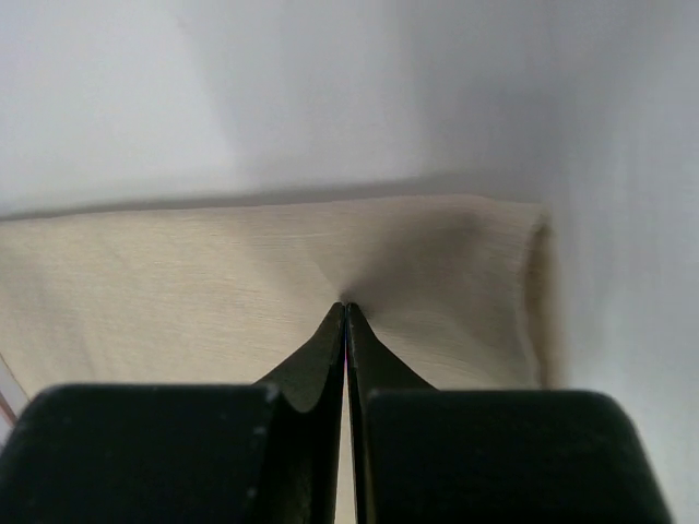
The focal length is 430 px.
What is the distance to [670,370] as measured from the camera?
107 millimetres

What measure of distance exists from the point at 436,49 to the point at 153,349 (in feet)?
0.728

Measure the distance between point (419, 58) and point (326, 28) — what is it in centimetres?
2.8

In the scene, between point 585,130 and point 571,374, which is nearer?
point 585,130

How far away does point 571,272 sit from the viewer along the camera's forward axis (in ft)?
0.355

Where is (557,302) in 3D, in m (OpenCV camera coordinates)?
(0.055, 0.011, 0.114)

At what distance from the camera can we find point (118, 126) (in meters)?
0.173

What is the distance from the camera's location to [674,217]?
0.302ft

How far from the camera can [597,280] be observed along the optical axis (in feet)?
0.347

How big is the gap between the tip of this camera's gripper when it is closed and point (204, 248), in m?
0.070

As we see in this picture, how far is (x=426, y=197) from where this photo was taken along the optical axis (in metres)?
0.119

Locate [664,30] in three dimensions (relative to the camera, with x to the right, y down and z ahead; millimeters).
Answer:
(59, -43, 80)

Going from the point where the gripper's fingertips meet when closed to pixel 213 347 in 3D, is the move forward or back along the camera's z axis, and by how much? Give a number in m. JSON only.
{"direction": "forward", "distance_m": 0.060}

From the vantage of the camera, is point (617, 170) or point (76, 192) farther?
point (76, 192)

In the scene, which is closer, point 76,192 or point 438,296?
point 438,296

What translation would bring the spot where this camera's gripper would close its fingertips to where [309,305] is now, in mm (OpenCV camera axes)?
(-13, -1, 14)

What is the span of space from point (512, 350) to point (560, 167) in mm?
55

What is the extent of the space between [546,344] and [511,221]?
3.9 cm

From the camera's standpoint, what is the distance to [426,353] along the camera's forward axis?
144mm

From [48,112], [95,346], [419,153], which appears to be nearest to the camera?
[419,153]

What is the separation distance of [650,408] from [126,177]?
0.208 m

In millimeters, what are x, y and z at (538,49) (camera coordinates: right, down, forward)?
(40, -45, 91)

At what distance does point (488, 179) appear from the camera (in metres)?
0.108

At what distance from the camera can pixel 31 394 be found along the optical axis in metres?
0.440

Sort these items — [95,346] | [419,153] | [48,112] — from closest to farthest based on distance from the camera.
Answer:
[419,153], [48,112], [95,346]

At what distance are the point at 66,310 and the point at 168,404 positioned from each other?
31.1cm

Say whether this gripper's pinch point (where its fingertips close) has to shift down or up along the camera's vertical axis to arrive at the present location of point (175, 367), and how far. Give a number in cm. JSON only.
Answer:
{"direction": "down", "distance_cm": 4.2}
